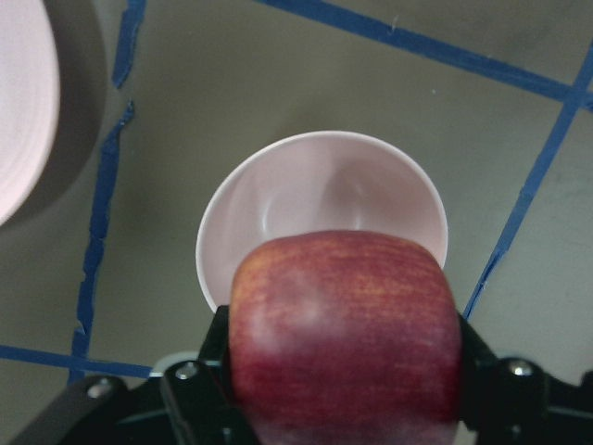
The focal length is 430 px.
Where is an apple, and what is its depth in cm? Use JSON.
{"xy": [345, 337], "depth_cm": 11.0}
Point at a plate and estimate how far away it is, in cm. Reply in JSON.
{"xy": [30, 73], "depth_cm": 19.7}
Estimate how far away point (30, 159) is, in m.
0.20
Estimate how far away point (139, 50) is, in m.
0.21
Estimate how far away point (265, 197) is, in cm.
24.0
